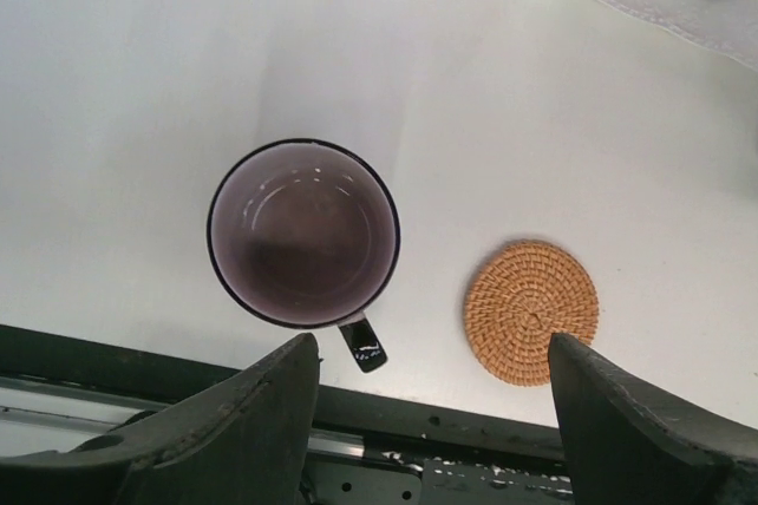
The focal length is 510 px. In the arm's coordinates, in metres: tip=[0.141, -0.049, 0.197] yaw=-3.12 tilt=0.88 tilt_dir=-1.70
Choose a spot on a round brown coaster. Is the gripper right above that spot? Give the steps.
Round brown coaster: at (531, 294)
Going straight down, the gripper lands at: (386, 306)
Error right in the picture ≈ 0.100 m
Error up in the picture ≈ 0.007 m
Picture right, in the arm's axes = (cos(yaw), sin(yaw)) = (cos(-3.12), sin(-3.12)) = (-1.000, -0.022)
Picture up, in the arm's axes = (-sin(yaw), cos(yaw)) = (0.022, -1.000)
Move = error right × picture right + error up × picture up = 0.100 × (-1.000, -0.022) + 0.007 × (0.022, -1.000) = (-0.100, -0.009) m
Target = tip + move = (0.141, -0.049) + (-0.100, -0.009) = (0.041, -0.058) m
Length of the move = √((-0.100)² + (-0.009)²) = 0.100 m
Lined up (within 0.02 m)? 0.100 ≥ 0.02, so no
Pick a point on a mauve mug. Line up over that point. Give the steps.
Mauve mug: at (302, 217)
Going straight down, the gripper lands at: (386, 306)
Error right in the picture ≈ -0.053 m
Error up in the picture ≈ 0.058 m
Picture right, in the arm's axes = (cos(yaw), sin(yaw)) = (cos(-3.12), sin(-3.12)) = (-1.000, -0.022)
Picture up, in the arm's axes = (-sin(yaw), cos(yaw)) = (0.022, -1.000)
Move = error right × picture right + error up × picture up = -0.053 × (-1.000, -0.022) + 0.058 × (0.022, -1.000) = (0.054, -0.057) m
Target = tip + move = (0.141, -0.049) + (0.054, -0.057) = (0.195, -0.106) m
Length of the move = √(0.054² + (-0.057)²) = 0.079 m
Lined up to begin with (within 0.02 m)? 0.079 ≥ 0.02, so no
